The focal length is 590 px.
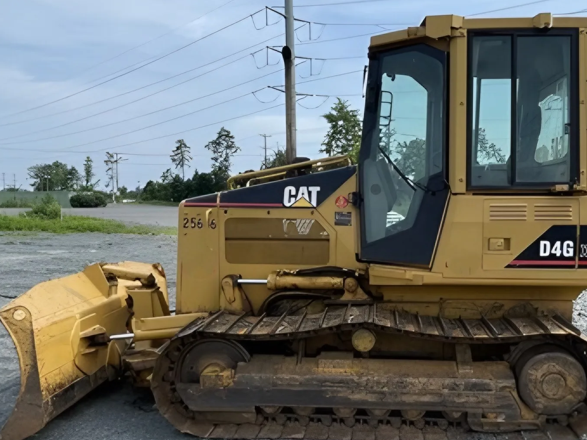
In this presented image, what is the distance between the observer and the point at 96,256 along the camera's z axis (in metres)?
17.3

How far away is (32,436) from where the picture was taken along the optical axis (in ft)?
13.7

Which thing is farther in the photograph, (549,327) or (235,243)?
(235,243)

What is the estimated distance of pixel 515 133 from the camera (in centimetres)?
393

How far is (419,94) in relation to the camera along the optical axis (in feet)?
13.5

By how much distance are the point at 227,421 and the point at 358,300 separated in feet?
4.18

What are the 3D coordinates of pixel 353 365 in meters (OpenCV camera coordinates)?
(0.42, 1.01, 4.02)

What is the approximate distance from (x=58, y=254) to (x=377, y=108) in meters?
16.1

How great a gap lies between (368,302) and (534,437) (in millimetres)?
1472

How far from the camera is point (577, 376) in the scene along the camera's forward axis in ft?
12.4

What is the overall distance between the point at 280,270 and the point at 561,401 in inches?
87.9

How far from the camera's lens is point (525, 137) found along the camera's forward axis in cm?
392

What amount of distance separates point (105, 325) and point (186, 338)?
120cm

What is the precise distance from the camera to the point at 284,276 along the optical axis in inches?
179

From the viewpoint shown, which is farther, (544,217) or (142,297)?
(142,297)

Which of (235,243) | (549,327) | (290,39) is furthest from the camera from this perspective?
(290,39)

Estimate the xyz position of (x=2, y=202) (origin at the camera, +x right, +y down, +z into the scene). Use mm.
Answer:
(-25791, -1451, 55495)

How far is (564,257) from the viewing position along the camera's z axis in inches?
153

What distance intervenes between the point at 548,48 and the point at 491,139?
730 mm

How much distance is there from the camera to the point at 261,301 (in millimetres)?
4713

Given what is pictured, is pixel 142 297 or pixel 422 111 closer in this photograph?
pixel 422 111

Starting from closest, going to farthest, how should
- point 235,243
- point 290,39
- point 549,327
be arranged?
point 549,327, point 235,243, point 290,39

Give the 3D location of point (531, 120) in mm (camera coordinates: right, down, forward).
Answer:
(1630, -683, 3916)
